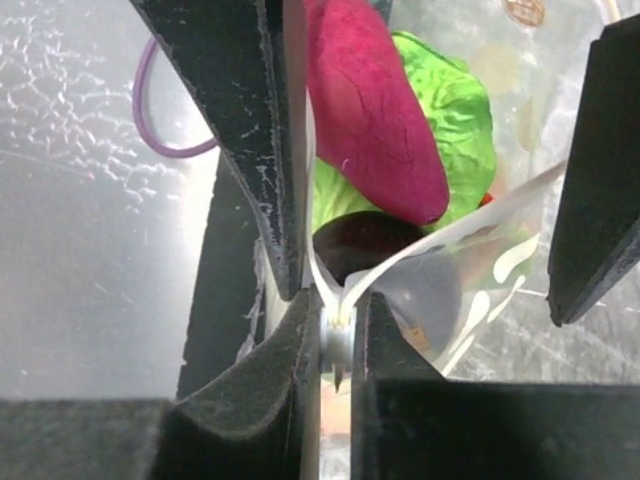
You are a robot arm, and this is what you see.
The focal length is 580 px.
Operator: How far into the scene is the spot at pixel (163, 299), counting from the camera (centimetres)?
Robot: 49.0 centimetres
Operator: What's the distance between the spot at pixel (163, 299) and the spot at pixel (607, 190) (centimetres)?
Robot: 41.5 centimetres
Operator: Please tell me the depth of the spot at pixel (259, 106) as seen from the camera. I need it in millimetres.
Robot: 98 millimetres
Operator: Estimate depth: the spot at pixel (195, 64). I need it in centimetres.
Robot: 9.0 centimetres
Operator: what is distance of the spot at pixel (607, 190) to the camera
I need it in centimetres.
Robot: 12.8 centimetres
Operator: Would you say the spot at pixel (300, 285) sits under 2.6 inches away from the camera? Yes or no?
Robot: no
